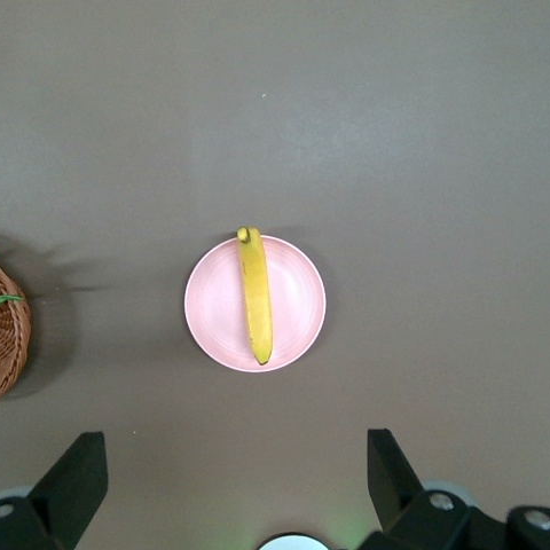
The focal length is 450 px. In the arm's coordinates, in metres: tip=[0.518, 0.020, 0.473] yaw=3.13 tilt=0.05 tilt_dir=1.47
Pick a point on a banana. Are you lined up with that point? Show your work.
Banana: pixel (252, 257)
Going straight down, the gripper lands at: (256, 266)
Gap right in the image: about -0.005 m
Gap up in the image: about 0.012 m
Image right, in the arm's axes = (cos(yaw), sin(yaw)) = (cos(3.13), sin(3.13)) = (-1.000, 0.012)
Image up, in the arm's axes = (-sin(yaw), cos(yaw)) = (-0.012, -1.000)
Move = gap right * image right + gap up * image up = -0.005 * (-1.000, 0.012) + 0.012 * (-0.012, -1.000) = (0.005, -0.012) m
Goal = tip + move = (0.518, 0.020) + (0.005, -0.012) = (0.523, 0.008) m
Length of the move = sqrt(0.005^2 + (-0.012)^2) = 0.013 m
Lined up (within 0.02 m)? 0.013 < 0.02, so yes
